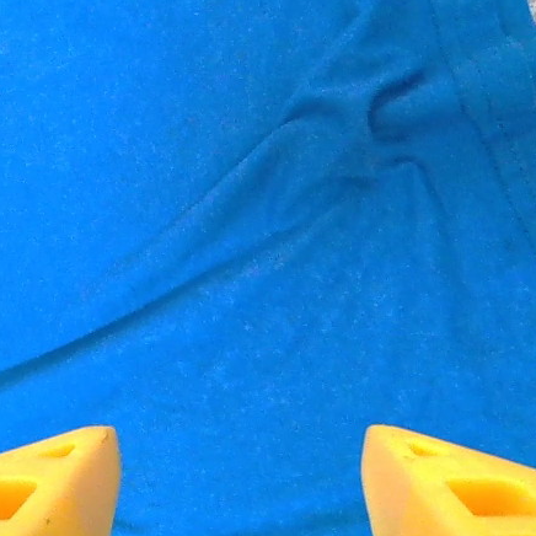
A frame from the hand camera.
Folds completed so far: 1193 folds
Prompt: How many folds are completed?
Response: 1193 folds

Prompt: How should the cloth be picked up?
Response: Pinch a raised wrinkle gently between the fingers and lift slowly.

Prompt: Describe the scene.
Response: A piece of blue fabric fills nearly the whole view, with wrinkles running across it and a stitched edge at the upper right. Two yellow gripper fingers with cut-out openings reach in from the bottom corners.

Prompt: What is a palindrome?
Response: A palindrome is a word or phrase that reads the same forwards and backwards, such as "level".

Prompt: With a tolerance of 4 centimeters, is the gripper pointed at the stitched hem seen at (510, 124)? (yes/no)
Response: no

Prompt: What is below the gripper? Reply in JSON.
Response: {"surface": "fabric", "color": "blue"}

